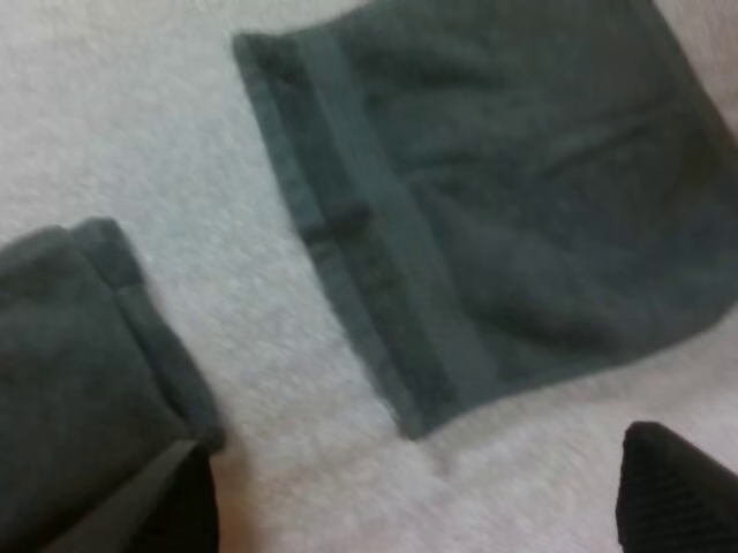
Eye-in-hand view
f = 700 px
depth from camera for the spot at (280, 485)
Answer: about 40.3 cm
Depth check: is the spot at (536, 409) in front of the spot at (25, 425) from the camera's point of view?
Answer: no
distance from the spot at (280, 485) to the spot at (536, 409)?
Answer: about 15.6 cm
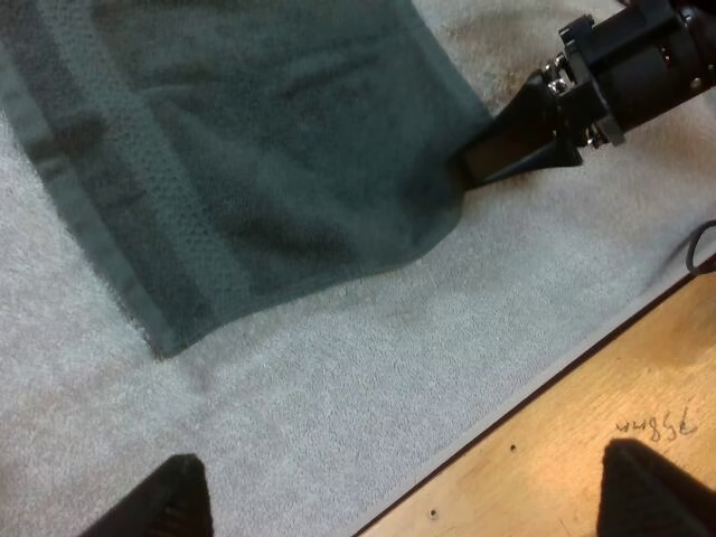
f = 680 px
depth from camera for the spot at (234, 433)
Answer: about 33.5 cm
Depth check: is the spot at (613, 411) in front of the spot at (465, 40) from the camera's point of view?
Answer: yes
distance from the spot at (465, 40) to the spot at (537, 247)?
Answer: about 14.5 cm
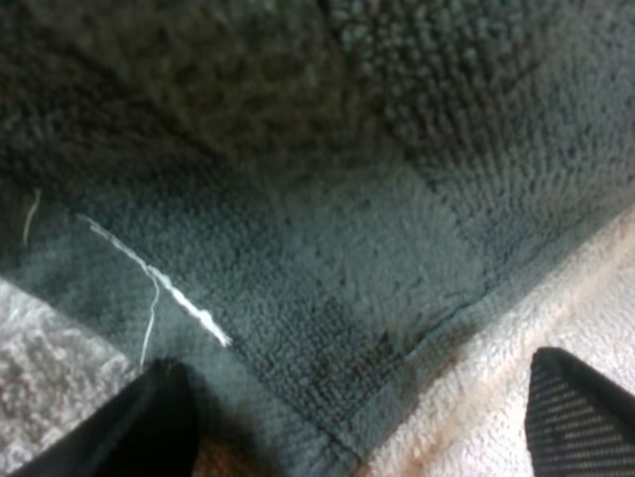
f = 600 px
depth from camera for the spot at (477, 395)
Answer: about 14.4 cm
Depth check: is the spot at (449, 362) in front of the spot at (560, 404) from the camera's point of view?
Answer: no
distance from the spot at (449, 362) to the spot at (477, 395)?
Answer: about 1.3 cm
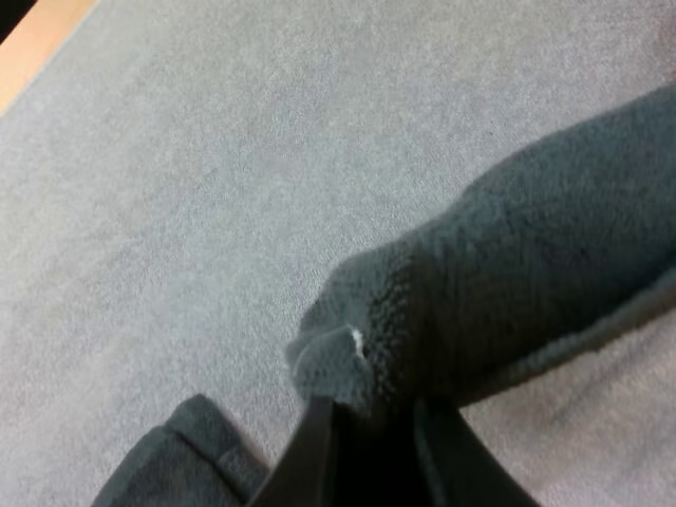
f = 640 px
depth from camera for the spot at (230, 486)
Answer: about 41.6 cm
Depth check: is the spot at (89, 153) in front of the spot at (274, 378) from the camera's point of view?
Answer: no
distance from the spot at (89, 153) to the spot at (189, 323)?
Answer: about 16.7 cm
